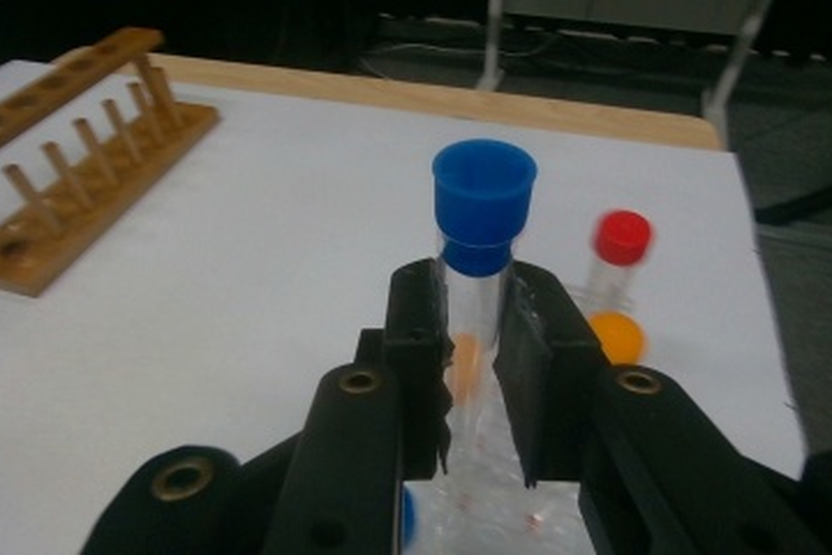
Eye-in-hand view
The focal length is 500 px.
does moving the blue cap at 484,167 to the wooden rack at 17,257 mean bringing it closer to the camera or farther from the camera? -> Farther.
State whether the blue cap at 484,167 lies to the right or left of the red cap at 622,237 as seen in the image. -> Left.
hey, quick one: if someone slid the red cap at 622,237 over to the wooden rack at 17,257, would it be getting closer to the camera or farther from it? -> Farther.
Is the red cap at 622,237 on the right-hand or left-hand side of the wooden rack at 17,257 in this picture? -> Right.
